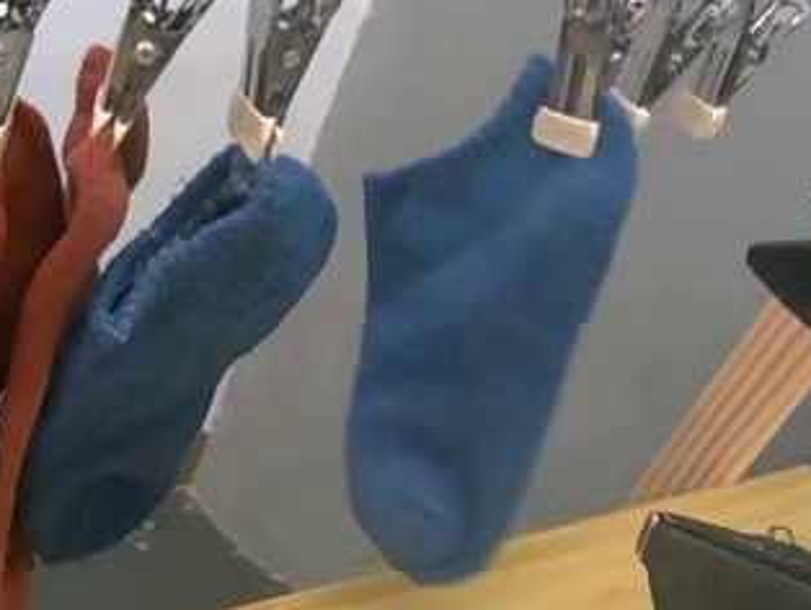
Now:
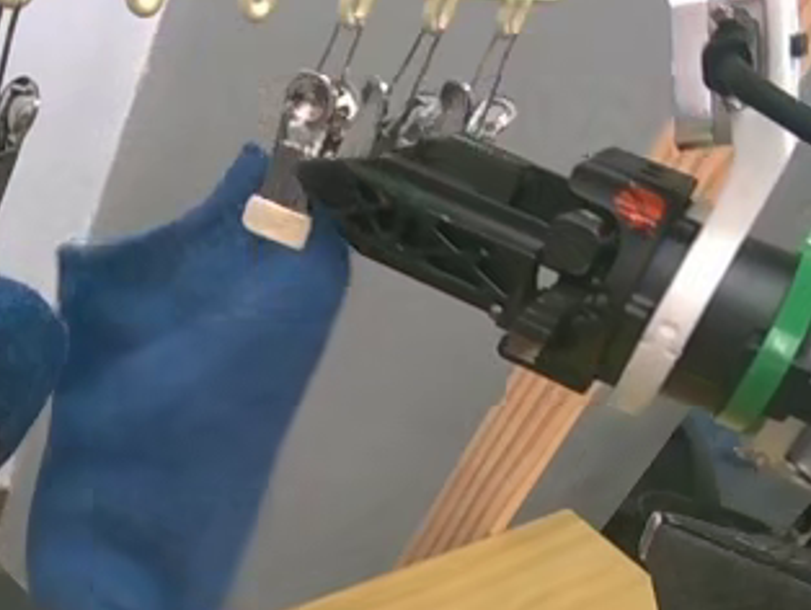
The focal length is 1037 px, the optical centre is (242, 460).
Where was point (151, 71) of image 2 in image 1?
[380, 8]
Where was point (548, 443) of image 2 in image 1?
[796, 392]
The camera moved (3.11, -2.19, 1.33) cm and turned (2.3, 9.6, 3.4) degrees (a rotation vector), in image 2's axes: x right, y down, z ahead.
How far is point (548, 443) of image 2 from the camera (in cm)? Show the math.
In image 1: (796, 392)
Lens distortion: too large to triangulate
Estimated depth ≈ 65.1 cm
